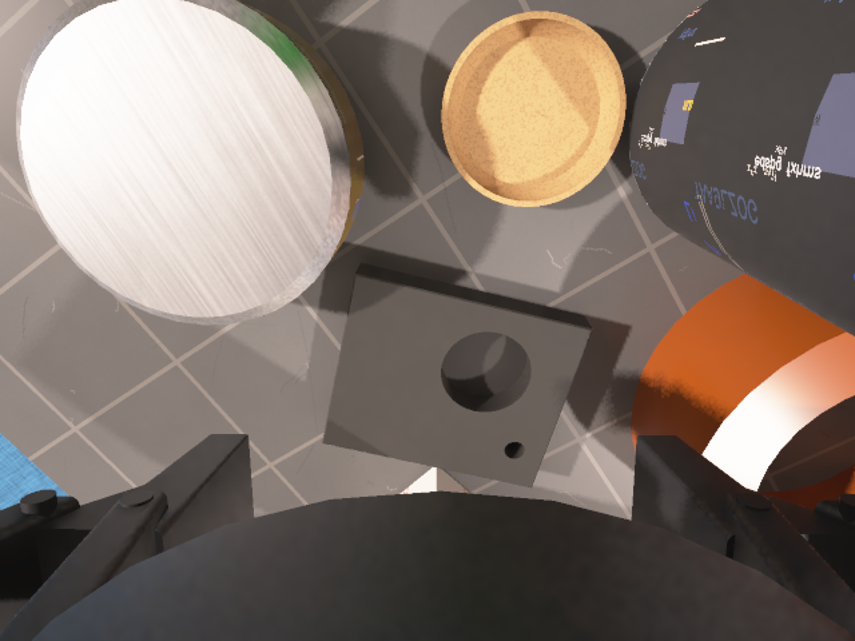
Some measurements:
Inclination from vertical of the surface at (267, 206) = 90 deg
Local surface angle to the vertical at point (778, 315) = 0 deg
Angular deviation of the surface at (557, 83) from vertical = 90 deg
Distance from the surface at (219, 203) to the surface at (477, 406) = 10 centimeters
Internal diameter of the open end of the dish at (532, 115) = 5 centimeters
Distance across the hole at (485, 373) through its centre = 3 centimeters
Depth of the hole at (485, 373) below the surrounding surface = 1 centimeter
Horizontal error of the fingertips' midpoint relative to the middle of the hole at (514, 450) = 5 centimeters
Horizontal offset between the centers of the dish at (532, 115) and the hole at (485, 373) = 8 centimeters
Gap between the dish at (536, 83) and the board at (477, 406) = 3 centimeters
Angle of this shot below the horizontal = 68 deg
